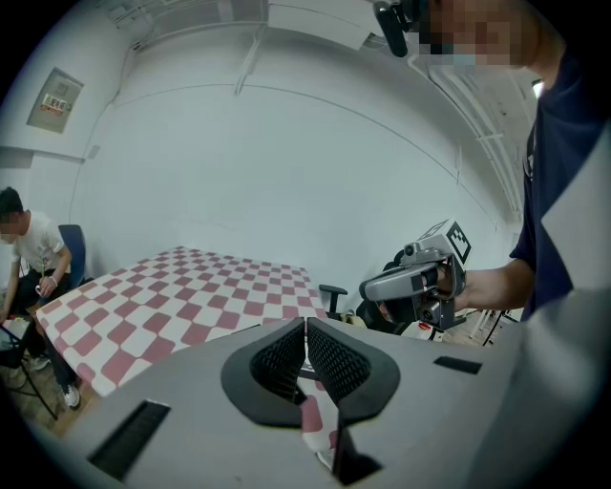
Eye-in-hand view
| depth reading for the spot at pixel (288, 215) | 1003 mm |
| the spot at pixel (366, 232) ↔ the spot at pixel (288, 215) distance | 630 mm |
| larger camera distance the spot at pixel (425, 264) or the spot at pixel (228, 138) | the spot at pixel (228, 138) |
